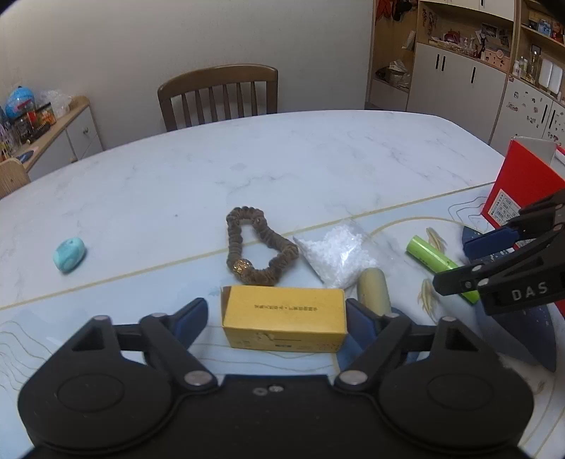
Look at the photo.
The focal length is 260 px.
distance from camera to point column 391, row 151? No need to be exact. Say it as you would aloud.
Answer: Thirty-five centimetres.
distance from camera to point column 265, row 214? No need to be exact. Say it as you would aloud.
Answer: Twenty-five centimetres.
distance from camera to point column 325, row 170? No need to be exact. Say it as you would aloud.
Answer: Thirty-one centimetres.
